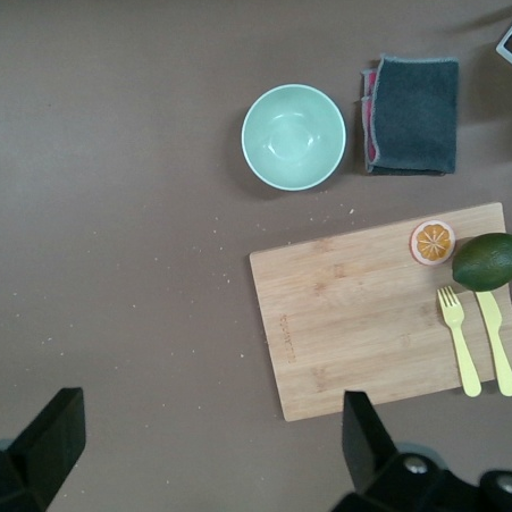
Please check if the mint green bowl's width goes beyond 4.8 centimeters. yes
How far is it from the yellow knife seen at 487,302 over to the mint green bowl seen at 293,131 in centimeters? No need to be exact. Digits only. 34
